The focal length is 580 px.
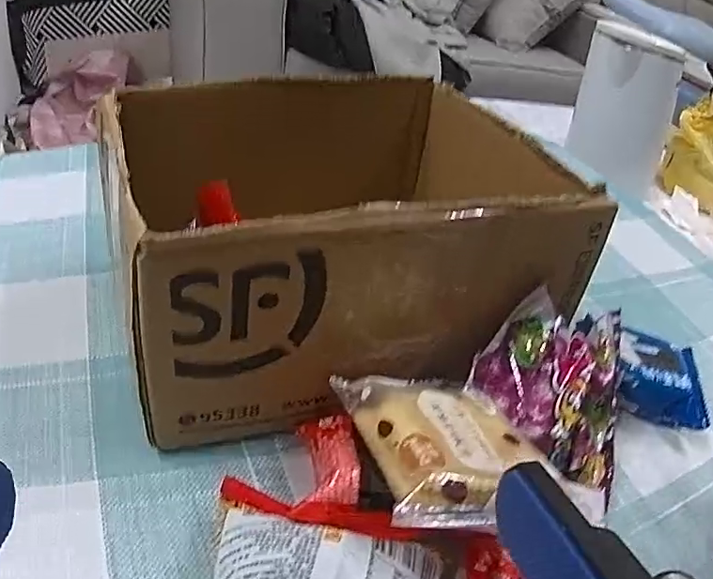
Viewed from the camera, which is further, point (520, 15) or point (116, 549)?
point (520, 15)

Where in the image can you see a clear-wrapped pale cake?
[444, 449]

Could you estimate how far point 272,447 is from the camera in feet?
0.973

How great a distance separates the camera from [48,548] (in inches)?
8.65

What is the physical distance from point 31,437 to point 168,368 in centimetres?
10.5

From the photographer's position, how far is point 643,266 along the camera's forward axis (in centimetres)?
52.7

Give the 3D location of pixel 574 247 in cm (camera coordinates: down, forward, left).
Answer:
(-2.3, 30.3, -12.1)

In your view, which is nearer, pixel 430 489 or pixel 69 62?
pixel 430 489

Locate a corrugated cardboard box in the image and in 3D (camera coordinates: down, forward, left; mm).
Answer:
(364,270), at (-8, 249, -4)

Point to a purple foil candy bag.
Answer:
(562,383)

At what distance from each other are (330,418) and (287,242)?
0.104 m

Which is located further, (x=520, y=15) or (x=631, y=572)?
(x=520, y=15)

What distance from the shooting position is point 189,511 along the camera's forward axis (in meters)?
0.255

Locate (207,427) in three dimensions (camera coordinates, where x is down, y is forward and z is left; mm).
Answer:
(69, 276, 73)

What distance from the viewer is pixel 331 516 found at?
0.226 meters

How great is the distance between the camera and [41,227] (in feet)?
1.429

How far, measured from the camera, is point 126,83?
2066 mm

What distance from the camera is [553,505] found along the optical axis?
0.318 feet

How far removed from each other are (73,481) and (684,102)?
146.7cm

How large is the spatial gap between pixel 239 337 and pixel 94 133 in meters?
1.887
